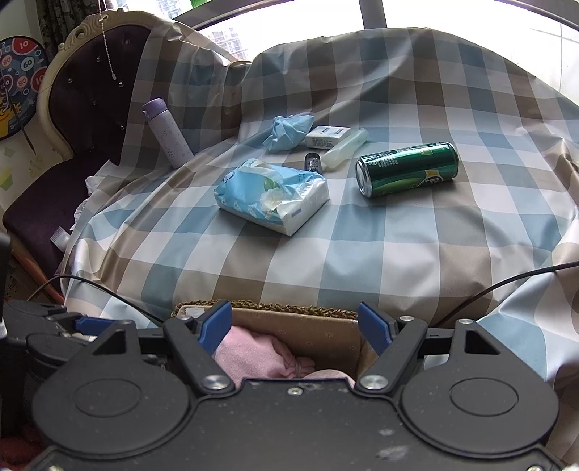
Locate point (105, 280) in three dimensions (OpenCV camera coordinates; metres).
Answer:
(-0.305, 0.065, 0.355)

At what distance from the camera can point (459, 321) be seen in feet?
0.30

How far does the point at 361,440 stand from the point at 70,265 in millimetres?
574

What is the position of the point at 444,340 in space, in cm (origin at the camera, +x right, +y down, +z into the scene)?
(5.6, 3.8, 8.6)

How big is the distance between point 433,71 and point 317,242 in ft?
1.58

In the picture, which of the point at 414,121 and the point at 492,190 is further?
the point at 414,121

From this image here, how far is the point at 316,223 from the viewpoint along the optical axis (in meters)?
0.34

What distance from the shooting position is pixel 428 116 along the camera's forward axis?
45.9 centimetres

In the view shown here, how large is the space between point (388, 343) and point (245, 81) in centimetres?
67.3

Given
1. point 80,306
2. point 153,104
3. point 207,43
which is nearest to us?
point 80,306

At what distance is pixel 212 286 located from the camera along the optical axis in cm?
31.3

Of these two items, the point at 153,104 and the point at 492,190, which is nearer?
the point at 492,190

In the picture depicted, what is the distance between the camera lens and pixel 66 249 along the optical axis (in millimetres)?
434

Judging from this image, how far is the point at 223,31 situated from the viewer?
730 mm

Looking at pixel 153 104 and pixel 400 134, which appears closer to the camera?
pixel 400 134

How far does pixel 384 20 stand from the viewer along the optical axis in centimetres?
52.4

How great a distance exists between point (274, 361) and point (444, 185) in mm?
308

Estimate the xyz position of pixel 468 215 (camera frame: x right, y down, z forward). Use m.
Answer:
(0.210, -0.029, 0.279)

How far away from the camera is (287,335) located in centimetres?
26.1

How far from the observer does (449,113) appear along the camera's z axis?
1.457 feet

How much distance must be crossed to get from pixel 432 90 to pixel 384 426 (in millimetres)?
609

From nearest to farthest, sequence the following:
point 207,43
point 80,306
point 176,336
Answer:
point 176,336, point 80,306, point 207,43

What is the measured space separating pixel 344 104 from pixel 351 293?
41.1cm
